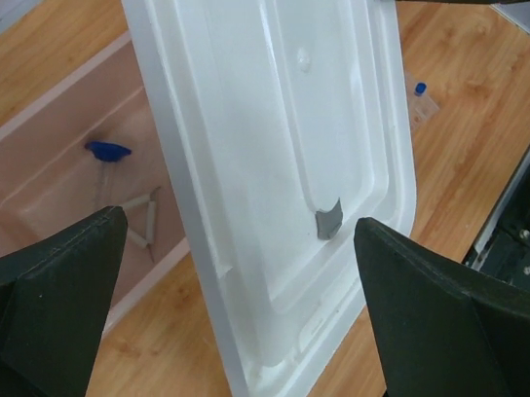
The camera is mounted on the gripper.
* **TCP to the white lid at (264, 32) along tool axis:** 10 cm.
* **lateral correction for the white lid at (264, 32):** Right.
